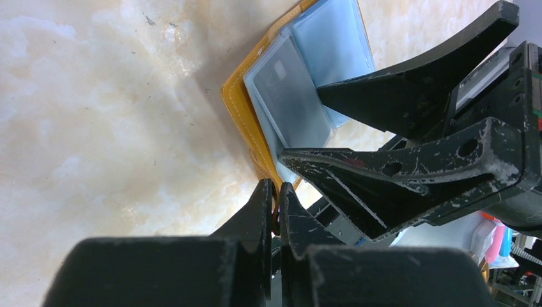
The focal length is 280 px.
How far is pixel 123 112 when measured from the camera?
0.465ft

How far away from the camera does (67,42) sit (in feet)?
0.40

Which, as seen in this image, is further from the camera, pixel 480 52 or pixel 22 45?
pixel 480 52

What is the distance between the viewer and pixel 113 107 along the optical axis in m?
0.14

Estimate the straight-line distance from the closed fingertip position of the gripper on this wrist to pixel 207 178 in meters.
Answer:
0.06

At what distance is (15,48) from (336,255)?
14.9 centimetres

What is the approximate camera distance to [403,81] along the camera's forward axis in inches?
6.86

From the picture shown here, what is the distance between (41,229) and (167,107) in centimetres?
8.4

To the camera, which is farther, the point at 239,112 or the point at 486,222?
the point at 486,222

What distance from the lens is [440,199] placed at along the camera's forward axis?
0.11 metres

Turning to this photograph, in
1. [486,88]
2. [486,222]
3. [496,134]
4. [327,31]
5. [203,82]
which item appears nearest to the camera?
[496,134]

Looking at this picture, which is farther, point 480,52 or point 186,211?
point 186,211

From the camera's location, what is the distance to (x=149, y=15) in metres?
0.14

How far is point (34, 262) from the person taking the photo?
5.22 inches

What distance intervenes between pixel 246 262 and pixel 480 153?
8.9 cm

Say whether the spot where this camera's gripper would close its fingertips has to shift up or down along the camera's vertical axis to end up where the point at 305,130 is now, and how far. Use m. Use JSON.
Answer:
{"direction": "up", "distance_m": 0.036}

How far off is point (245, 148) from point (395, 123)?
111 millimetres

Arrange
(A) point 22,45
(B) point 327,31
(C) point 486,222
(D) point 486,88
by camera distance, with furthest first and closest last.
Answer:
(C) point 486,222 > (B) point 327,31 > (D) point 486,88 > (A) point 22,45

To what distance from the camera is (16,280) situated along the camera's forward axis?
13.0 cm

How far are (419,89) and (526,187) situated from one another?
0.331ft

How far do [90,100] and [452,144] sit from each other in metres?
0.16

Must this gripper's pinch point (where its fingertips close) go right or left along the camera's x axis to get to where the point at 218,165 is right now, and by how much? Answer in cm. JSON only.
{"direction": "left", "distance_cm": 3.8}

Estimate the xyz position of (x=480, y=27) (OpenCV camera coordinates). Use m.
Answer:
(0.105, -0.065, 0.140)

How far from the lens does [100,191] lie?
0.14 meters

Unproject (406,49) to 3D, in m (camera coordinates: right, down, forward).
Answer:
(0.141, -0.112, 0.294)

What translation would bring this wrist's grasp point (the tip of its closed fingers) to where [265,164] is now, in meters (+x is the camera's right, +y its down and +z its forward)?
(-0.006, -0.012, 0.025)

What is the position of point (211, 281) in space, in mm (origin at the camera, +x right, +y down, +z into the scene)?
(-7, 14, 30)
